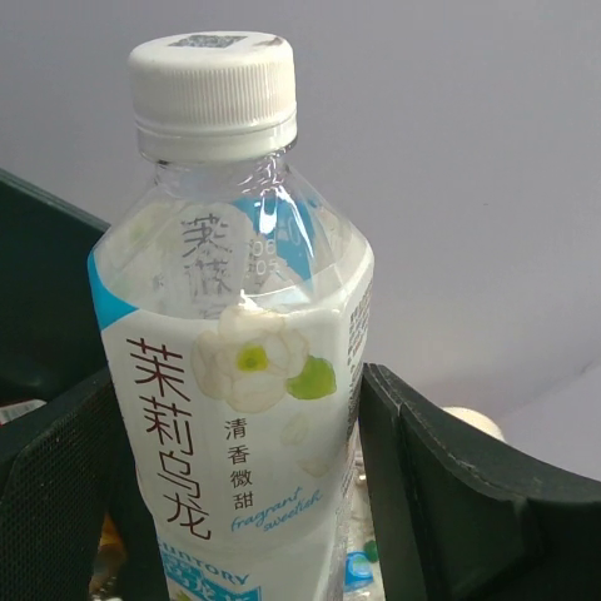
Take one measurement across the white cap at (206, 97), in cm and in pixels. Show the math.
Actual size ≈ 3.0 cm
Edge pixels: (133, 103), (294, 91)
Size in pixels = √((294 - 133)² + (103 - 91)²) = 161 px
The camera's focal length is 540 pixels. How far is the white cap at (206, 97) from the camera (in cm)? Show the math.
Depth = focal length · actual size / size in pixels = 540 · 3.0 / 161 = 10.1 cm
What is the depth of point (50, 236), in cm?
34.2
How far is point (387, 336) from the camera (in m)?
0.785
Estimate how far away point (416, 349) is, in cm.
83.3
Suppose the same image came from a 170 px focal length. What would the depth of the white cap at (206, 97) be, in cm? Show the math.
Depth = focal length · actual size / size in pixels = 170 · 3.0 / 161 = 3.2 cm
